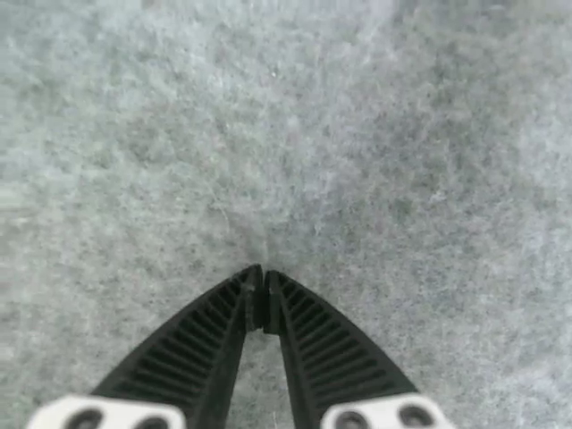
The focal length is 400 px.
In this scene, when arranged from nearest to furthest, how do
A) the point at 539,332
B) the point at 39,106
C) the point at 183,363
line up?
the point at 183,363, the point at 39,106, the point at 539,332

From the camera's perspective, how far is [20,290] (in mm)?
115

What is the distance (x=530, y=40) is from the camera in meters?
0.120

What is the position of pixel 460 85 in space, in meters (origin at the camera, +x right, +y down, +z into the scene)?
(0.053, -0.037, 0.120)

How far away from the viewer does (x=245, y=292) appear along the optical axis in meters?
0.109

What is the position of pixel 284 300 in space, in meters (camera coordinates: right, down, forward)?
(0.001, 0.024, 0.109)

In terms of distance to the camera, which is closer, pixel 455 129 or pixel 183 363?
pixel 183 363

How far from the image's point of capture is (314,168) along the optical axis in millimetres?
119

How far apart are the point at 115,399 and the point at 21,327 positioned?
60 millimetres

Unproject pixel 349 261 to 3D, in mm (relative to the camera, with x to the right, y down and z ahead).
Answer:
(21, 16, 125)

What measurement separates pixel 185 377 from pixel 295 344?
0.026 m

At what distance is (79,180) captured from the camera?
0.369 ft

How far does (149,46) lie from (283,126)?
4.2cm

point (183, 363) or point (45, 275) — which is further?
point (45, 275)

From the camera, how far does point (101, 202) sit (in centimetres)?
11.4

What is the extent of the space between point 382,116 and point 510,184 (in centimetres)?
4.7

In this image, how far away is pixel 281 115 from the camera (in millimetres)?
116

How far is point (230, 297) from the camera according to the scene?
10.9cm

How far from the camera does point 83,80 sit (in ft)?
0.357

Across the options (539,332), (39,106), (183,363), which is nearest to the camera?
(183,363)

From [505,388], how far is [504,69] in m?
0.104

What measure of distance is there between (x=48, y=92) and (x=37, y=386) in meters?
0.085
